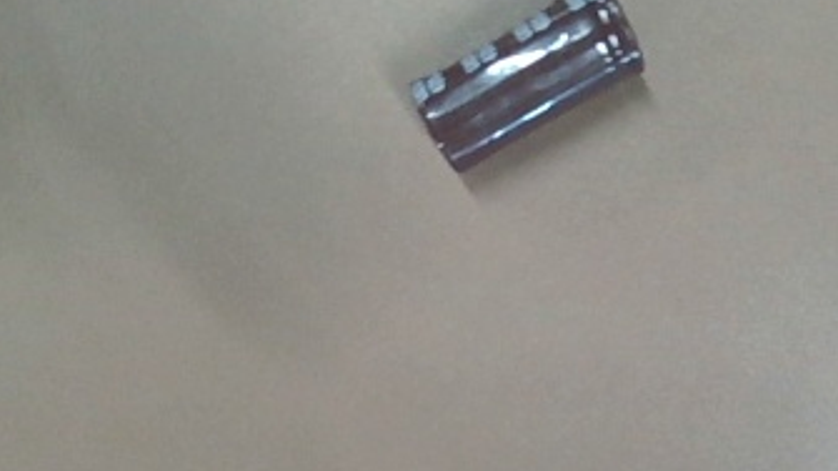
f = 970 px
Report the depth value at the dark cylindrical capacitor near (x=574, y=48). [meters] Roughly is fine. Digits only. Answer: 0.26
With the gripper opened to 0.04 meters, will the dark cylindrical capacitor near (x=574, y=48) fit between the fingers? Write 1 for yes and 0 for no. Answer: 1
